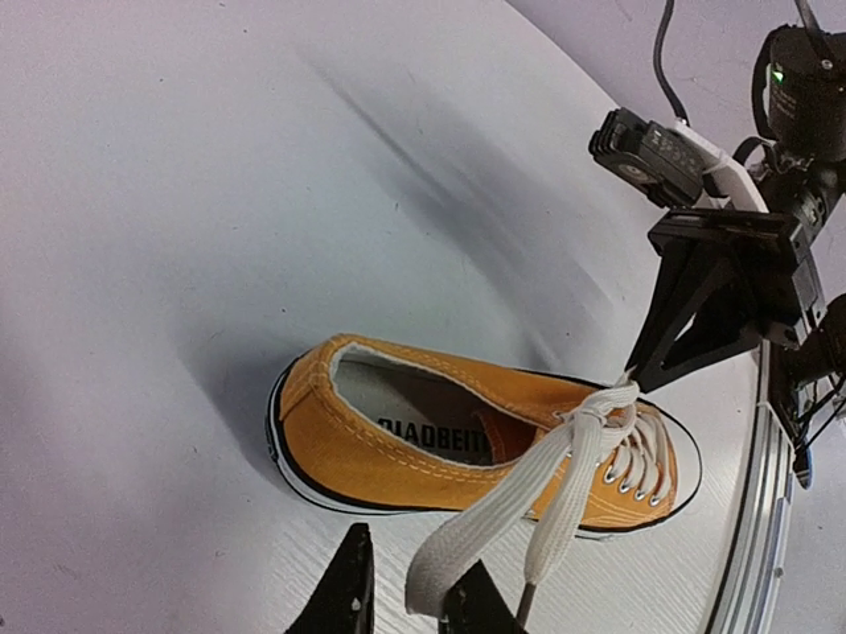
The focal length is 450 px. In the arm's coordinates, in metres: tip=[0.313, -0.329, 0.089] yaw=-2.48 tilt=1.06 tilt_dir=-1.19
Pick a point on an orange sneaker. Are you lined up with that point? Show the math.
Orange sneaker: pixel (384, 469)
Spot straight below the gripper: (314, 541)
Gap right in the picture: about 0.005 m
Gap up in the picture: about 0.021 m
Picture right, in the arm's axes = (cos(yaw), sin(yaw)) = (cos(-2.48), sin(-2.48)) = (-0.789, -0.614)
Picture up, in the arm's axes = (-sin(yaw), cos(yaw)) = (0.614, -0.789)
Move = gap right * picture right + gap up * picture up = 0.005 * (-0.789, -0.614) + 0.021 * (0.614, -0.789) = (0.009, -0.020) m
Target = tip + move = (0.313, -0.329) + (0.009, -0.020) = (0.322, -0.349) m
Length of the move = sqrt(0.009^2 + (-0.020)^2) = 0.022 m
Lined up (within 0.02 m)? 0.022 >= 0.02, so no
